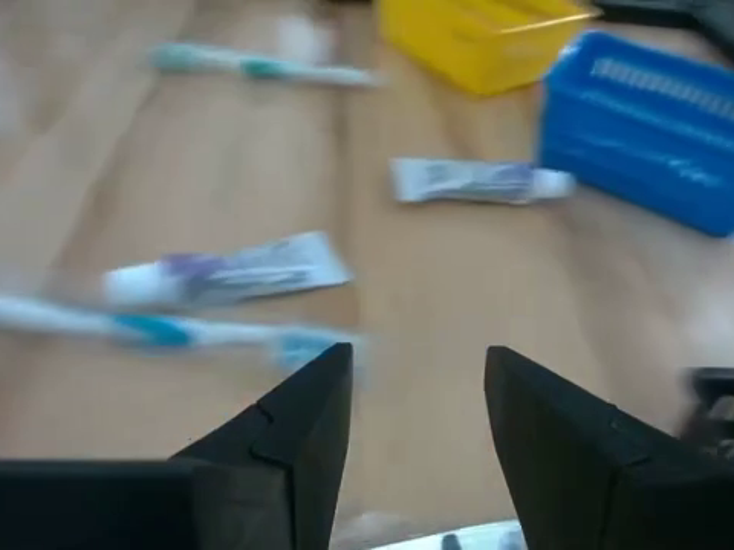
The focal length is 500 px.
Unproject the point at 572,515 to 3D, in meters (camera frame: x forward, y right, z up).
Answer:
(0.068, 0.029, -0.034)

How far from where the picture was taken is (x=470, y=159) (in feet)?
1.05

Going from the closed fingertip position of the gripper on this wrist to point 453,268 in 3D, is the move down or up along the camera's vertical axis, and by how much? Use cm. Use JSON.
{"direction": "up", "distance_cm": 2.2}

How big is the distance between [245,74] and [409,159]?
15.9cm

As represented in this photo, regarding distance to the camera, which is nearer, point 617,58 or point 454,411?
point 454,411

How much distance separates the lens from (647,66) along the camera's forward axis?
13.37 inches

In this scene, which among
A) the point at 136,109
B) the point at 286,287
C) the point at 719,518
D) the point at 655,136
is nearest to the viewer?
the point at 719,518

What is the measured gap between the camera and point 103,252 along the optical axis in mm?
239

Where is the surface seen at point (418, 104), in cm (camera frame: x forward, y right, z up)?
(36.3, 3.8, 12.5)

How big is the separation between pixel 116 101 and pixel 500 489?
1.062 ft

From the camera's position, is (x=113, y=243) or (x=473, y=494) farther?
(x=113, y=243)

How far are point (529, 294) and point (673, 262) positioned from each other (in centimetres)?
9.6

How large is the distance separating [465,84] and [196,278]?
26.6cm

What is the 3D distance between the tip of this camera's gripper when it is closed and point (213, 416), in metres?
0.11

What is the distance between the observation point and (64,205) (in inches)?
10.19

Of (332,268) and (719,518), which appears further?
(332,268)

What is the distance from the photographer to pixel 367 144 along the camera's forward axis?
321 millimetres

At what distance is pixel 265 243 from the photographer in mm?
251

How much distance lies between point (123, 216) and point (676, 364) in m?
0.28

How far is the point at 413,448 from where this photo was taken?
0.610 feet

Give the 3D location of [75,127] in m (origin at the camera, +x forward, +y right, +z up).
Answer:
(0.306, -0.176, 0.089)

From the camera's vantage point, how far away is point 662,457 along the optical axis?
0.06 metres

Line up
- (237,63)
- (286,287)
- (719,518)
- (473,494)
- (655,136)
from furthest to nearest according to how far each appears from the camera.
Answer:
(237,63), (655,136), (286,287), (473,494), (719,518)

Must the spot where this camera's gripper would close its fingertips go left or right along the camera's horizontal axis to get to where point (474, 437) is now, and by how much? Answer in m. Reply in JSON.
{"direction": "right", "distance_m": 0.028}

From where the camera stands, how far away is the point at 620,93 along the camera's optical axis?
0.35m

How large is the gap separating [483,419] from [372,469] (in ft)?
0.16

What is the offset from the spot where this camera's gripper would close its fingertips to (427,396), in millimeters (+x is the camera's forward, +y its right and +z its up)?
(93, 11, -31)
